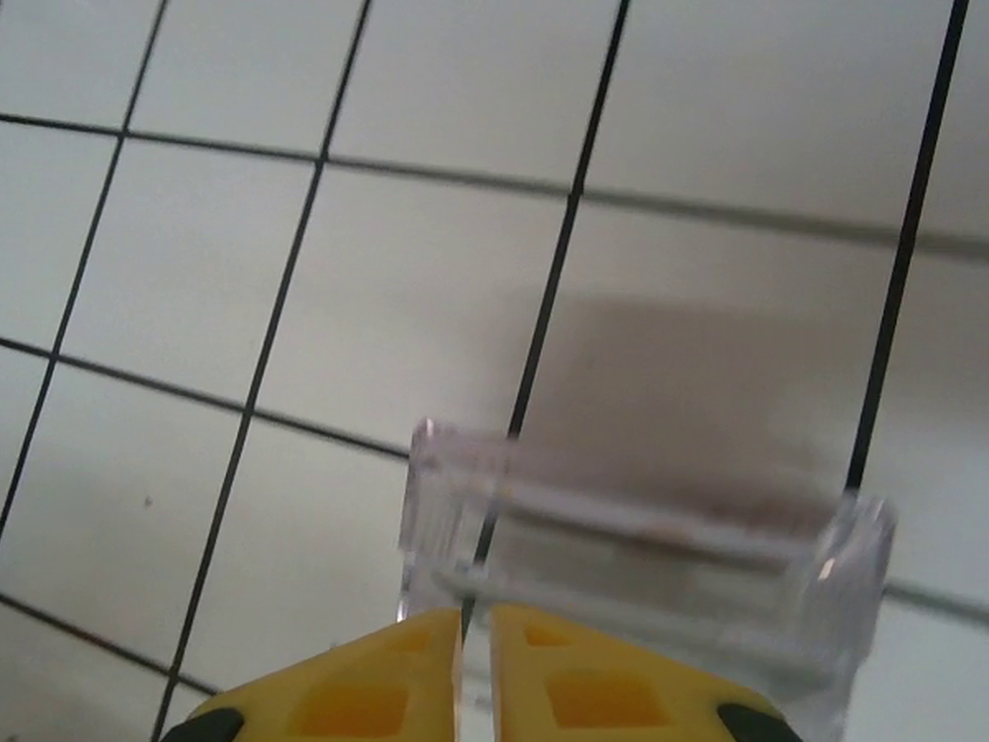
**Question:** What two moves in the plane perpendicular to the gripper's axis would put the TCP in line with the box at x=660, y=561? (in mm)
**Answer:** 57 mm right; 57 mm down

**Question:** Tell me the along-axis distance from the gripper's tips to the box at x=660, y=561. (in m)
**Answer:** 0.086 m

